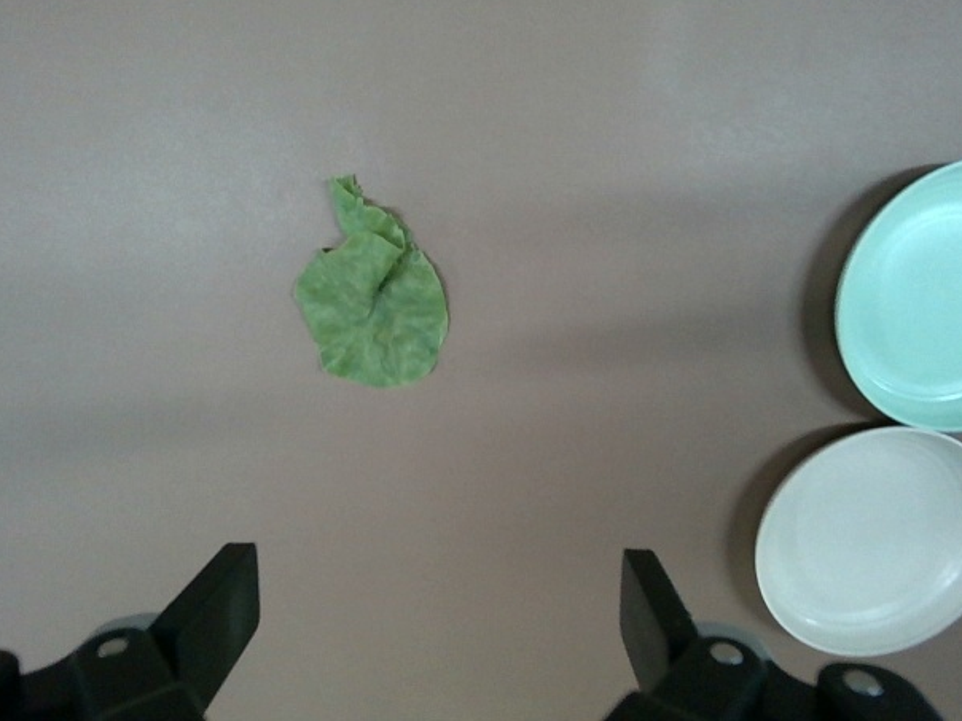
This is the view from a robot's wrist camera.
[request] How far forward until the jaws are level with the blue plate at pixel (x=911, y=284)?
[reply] Estimated 292 mm.
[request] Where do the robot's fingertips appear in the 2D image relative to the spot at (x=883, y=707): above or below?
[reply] In the 2D image, the robot's fingertips are above the spot at (x=883, y=707).
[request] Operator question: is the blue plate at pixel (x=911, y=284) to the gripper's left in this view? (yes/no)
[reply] No
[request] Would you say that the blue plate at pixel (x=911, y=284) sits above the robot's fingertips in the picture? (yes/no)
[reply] Yes.
